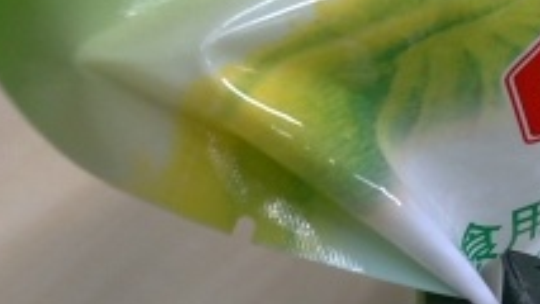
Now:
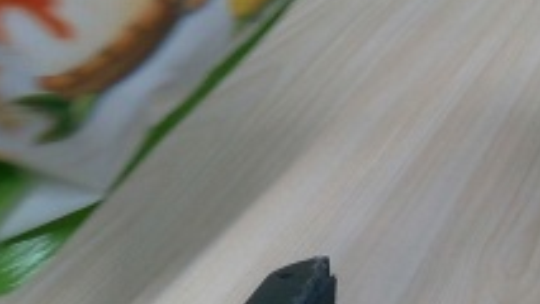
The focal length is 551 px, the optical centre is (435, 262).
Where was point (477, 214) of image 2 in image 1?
out of view
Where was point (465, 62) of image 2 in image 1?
out of view
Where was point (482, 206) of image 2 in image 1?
out of view
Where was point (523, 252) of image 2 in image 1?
out of view
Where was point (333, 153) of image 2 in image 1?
out of view
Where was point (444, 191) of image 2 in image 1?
out of view
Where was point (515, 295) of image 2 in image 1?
out of view
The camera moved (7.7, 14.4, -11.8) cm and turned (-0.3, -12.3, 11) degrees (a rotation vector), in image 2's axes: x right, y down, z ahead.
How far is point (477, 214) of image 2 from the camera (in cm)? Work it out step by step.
Match in image 1: out of view, so can't triangulate
Depth ≈ 23.7 cm
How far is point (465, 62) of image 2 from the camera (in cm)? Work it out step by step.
Match in image 1: out of view, so can't triangulate
Depth ≈ 32.1 cm
